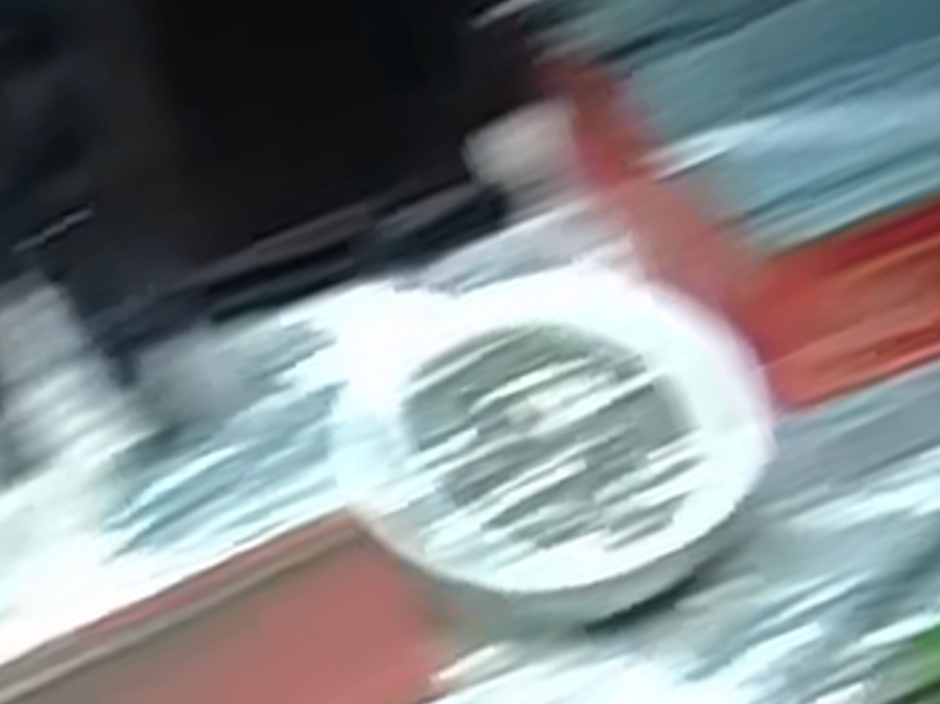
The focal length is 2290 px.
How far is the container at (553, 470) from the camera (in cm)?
45.1
